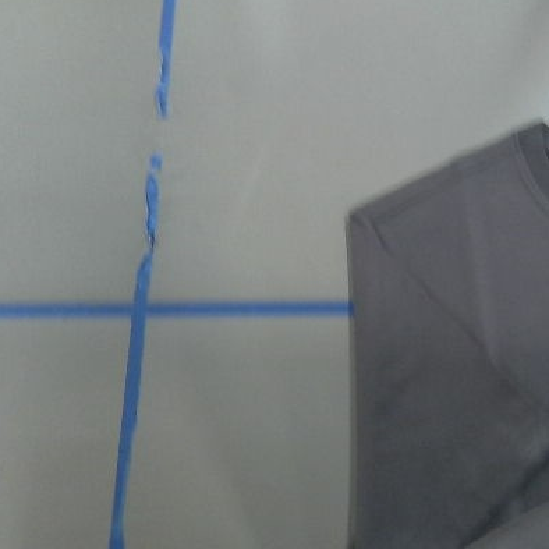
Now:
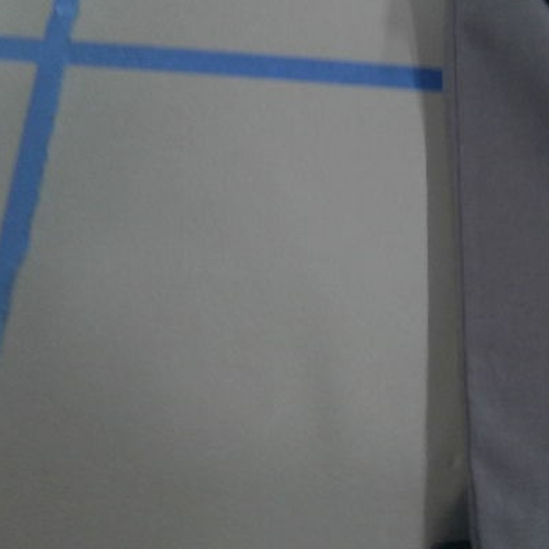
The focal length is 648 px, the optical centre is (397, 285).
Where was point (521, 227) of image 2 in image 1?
[387, 389]
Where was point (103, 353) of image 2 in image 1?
[178, 472]
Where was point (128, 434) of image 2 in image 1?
[193, 512]
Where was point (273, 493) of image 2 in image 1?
[264, 537]
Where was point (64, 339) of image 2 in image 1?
[159, 466]
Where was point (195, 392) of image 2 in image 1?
[224, 489]
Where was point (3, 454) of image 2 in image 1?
[136, 526]
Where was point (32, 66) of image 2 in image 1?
[129, 319]
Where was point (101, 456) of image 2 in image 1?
[181, 524]
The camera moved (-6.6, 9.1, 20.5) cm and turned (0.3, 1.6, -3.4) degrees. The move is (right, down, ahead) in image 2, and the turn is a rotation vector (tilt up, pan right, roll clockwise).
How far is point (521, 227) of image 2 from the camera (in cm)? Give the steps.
Match in image 1: (387, 389)
Lens distortion: small
Corrected for the turn = (387, 389) rotated by (-0.3, -1.6, 3.4) degrees = (363, 391)
Shift in y = 391 − 227 = 164 px
Pixels from centre = 391 − 285 = 106 px
Depth = (focal length × move down − pixels from centre × move ahead) ÷ shift = (648 × 9.1 − 106 × 20.5) ÷ 164 = (5896.8 − 2173) ÷ 164 = 3723.8 ÷ 164 = 22.7 cm
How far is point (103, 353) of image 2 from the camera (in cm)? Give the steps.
Match in image 1: (178, 472)
Lens distortion: small
Corrected for the turn = (178, 472) rotated by (-0.3, -1.6, 3.4) degrees = (146, 464)
Shift in y = 464 − 353 = 111 px
Pixels from centre = 464 − 285 = 179 px
Depth = (focal length × move down − pixels from centre × move ahead) ÷ shift = (648 × 9.1 − 179 × 20.5) ÷ 111 = (5896.8 − 3669.5) ÷ 111 = 2227.3 ÷ 111 = 20.1 cm
